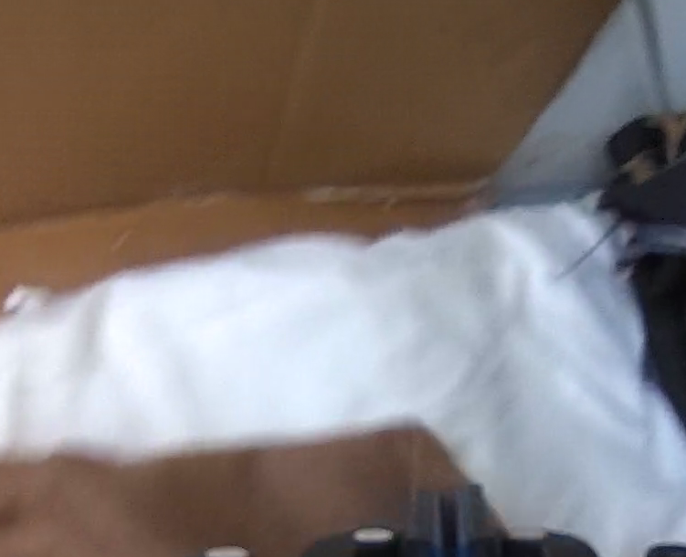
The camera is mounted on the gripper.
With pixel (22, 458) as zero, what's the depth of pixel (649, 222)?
about 0.064 m

